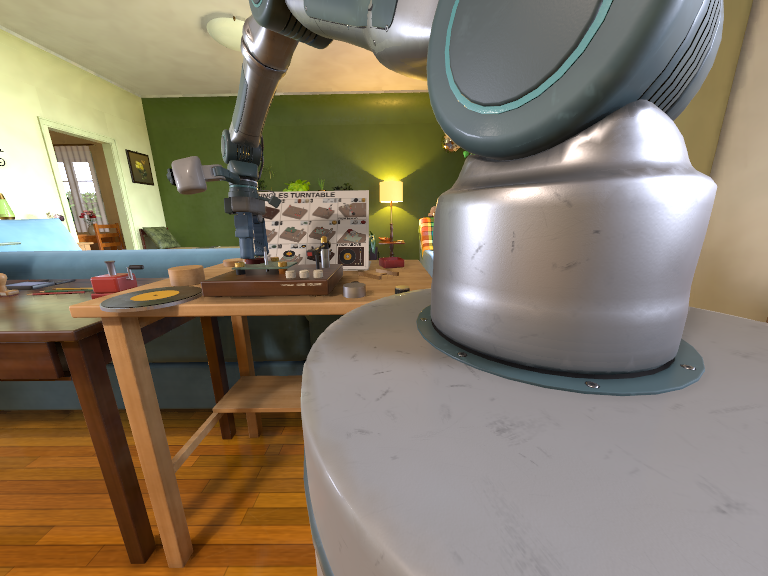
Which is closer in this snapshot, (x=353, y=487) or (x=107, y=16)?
(x=353, y=487)

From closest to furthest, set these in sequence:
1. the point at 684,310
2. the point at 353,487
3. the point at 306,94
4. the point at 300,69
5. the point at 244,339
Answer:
the point at 353,487 → the point at 684,310 → the point at 244,339 → the point at 300,69 → the point at 306,94

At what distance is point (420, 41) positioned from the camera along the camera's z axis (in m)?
0.197

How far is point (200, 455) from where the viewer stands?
1199 mm

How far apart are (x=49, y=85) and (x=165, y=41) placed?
1.650 meters

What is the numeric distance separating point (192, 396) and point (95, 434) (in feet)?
2.319

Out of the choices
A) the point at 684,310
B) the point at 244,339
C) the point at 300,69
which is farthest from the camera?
the point at 300,69

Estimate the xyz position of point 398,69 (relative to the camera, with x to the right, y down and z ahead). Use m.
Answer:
(0.013, -0.191, 0.247)

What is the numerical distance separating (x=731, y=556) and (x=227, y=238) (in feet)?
19.300

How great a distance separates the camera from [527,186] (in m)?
0.132

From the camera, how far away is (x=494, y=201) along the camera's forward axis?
0.142 metres

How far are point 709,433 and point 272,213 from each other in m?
1.076

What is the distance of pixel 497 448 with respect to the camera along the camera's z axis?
3.95 inches

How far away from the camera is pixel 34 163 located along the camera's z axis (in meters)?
3.165

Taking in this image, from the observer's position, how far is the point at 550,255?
0.132m

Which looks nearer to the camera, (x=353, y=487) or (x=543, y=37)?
(x=353, y=487)

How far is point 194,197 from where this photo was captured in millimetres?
4924

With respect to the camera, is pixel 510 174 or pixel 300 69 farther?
pixel 300 69

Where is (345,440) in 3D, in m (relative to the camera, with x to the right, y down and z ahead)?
(-0.014, 0.057, 0.105)

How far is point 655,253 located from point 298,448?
140.2cm

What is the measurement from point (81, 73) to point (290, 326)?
492.8 cm

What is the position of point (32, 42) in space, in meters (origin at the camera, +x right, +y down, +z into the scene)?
(-3.686, -2.575, 2.960)

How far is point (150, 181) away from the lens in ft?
15.392
